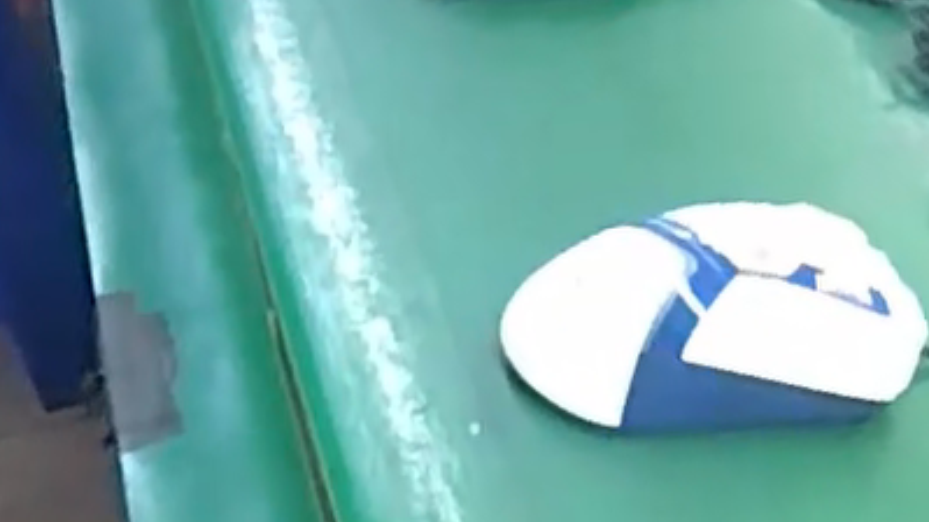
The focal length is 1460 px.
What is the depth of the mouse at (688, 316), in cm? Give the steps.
Opposite edges: (498, 337), (923, 308)
Real span ≈ 12.9 cm
Span in the image = √((923 - 498)² + (337 - 308)²) = 426 px
Depth = focal length · real span / span in the image = 1460 · 12.9 / 426 = 44.2 cm
